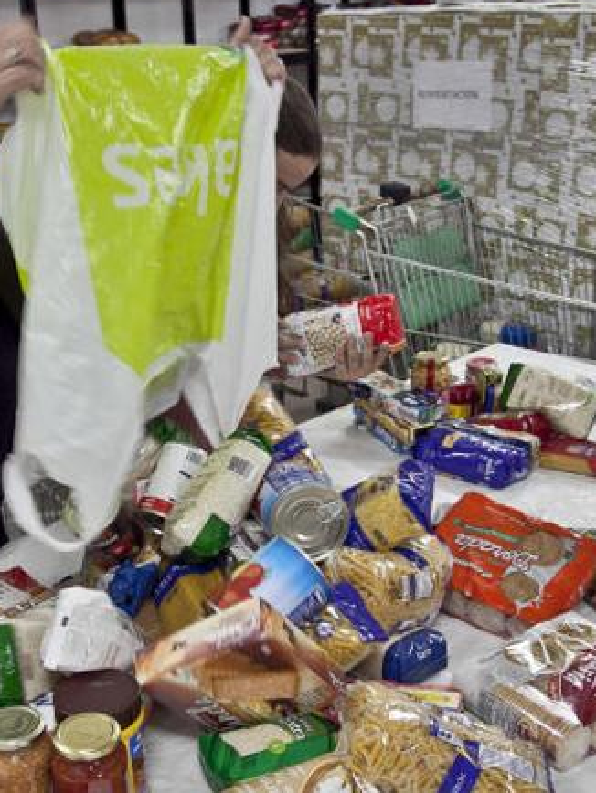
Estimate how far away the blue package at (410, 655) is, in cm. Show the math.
Edges: (381, 655), (449, 655)
Actual span ≈ 8.3 cm
Span in the image = 449 - 381 = 68 px
Focal length ≈ 990 px
Depth = focal length * actual span / span in the image = 990 * 8.3 / 68 = 120.8 cm
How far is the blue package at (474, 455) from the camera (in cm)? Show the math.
Edges: (415, 438), (534, 468)
Actual span ≈ 22.1 cm
Span in the image = sqrt((534 - 415)^2 + (468 - 438)^2) = 123 px
Depth = focal length * actual span / span in the image = 990 * 22.1 / 123 = 177.9 cm
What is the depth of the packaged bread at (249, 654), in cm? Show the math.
Edges: (136, 679), (323, 653)
Actual span ≈ 21.2 cm
Span in the image = sqrt((323 - 136)^2 + (679 - 653)^2) = 189 px
Depth = focal length * actual span / span in the image = 990 * 21.2 / 189 = 111.0 cm
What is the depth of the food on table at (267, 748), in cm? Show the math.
Edges: (202, 771), (336, 726)
Actual span ≈ 15.3 cm
Span in the image = sqrt((336 - 202)^2 + (771 - 726)^2) = 141 px
Depth = focal length * actual span / span in the image = 990 * 15.3 / 141 = 107.4 cm
